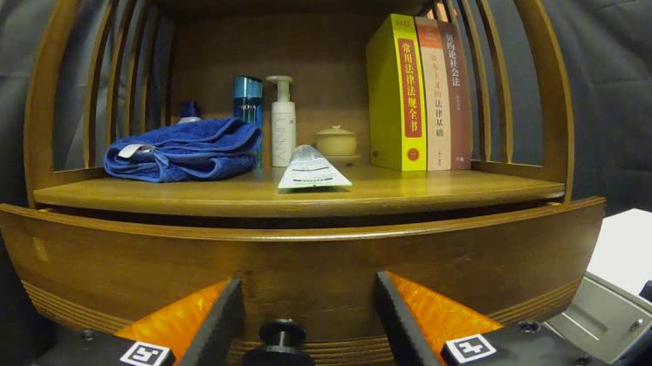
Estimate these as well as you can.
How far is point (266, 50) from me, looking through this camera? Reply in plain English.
As far as I can tell, point (266, 50) is 49.8 centimetres from the camera.

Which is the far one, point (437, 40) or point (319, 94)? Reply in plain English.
When point (437, 40) and point (319, 94) are compared by camera distance, the farther is point (319, 94).

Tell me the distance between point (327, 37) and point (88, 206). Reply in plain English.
Going straight from point (327, 37) to point (88, 206) covers 52.7 centimetres.

